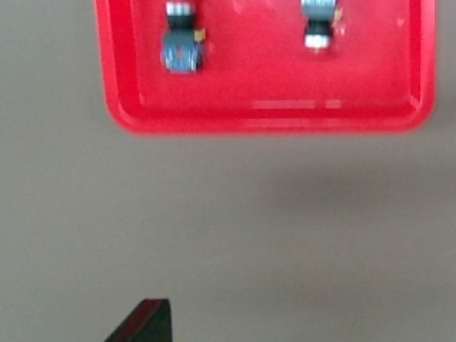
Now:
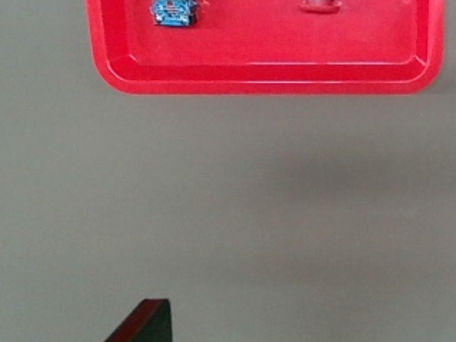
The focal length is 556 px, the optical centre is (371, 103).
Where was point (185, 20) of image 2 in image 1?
[192, 66]
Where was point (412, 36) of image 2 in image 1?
[405, 79]
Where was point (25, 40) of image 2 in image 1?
[40, 85]
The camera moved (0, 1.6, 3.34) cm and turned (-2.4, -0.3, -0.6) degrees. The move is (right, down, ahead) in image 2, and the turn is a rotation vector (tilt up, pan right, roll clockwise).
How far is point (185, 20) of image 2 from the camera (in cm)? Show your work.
Same point in image 1: (192, 66)
Lens distortion: small
With the camera's turn undone = (192, 66) rotated by (2.4, 0.3, 0.6) degrees = (195, 41)
Parallax in y = 41 - 20 = 21 px
Pixels from centre = 41 - 103 = -62 px
Depth = (focal length × move down - pixels from centre × move ahead) / parallax = (556 × 1.6 - (-62) × 3.34) / 21 = (889.6 - (-207.08)) / 21 = 1096.68 / 21 = 52.2 cm
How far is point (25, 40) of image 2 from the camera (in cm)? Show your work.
Same point in image 1: (40, 85)
Lens distortion: too large to triangulate
Estimated depth ≈ 54.8 cm
